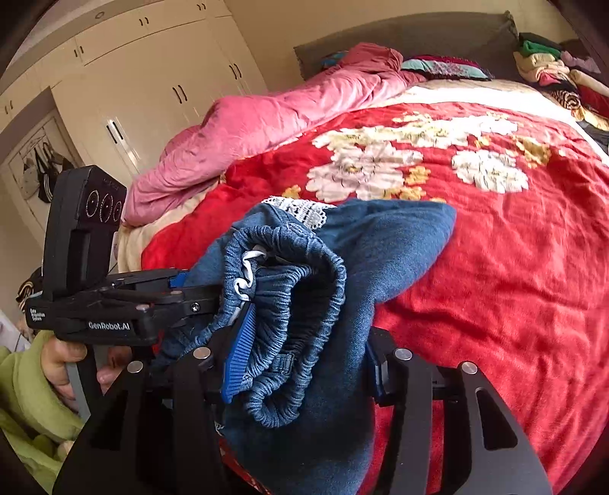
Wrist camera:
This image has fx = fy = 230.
<question>Who is nearer to the camera, the surface at x=380, y=352 or the surface at x=439, y=189?</question>
<answer>Comparing the surface at x=380, y=352 with the surface at x=439, y=189, the nearer to the camera is the surface at x=380, y=352.</answer>
<question>Who is nearer to the camera, the surface at x=377, y=172 or the surface at x=379, y=352?</question>
<answer>Comparing the surface at x=377, y=172 with the surface at x=379, y=352, the nearer to the camera is the surface at x=379, y=352.</answer>
<question>Who is nearer to the camera, the surface at x=121, y=282 or the surface at x=276, y=364?</question>
<answer>Comparing the surface at x=121, y=282 with the surface at x=276, y=364, the nearer to the camera is the surface at x=276, y=364.</answer>
